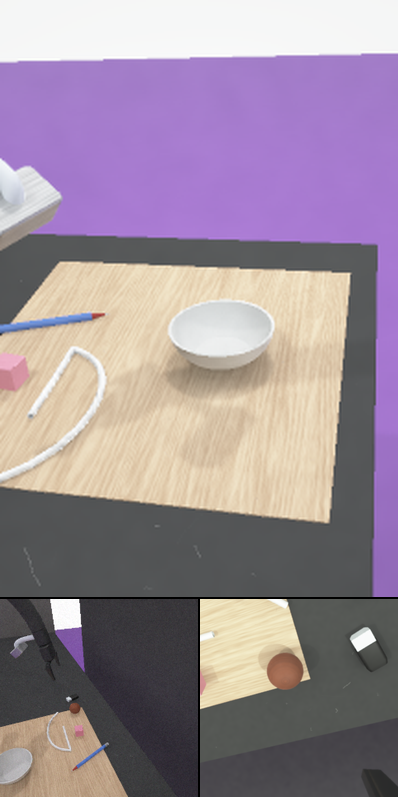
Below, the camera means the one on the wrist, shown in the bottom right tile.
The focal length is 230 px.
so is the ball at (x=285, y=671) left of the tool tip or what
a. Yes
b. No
b. No
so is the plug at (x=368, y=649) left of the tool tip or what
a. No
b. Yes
a. No
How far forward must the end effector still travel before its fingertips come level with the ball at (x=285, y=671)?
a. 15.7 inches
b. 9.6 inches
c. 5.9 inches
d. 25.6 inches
c. 5.9 inches
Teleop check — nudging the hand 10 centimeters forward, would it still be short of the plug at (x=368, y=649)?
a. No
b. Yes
b. Yes
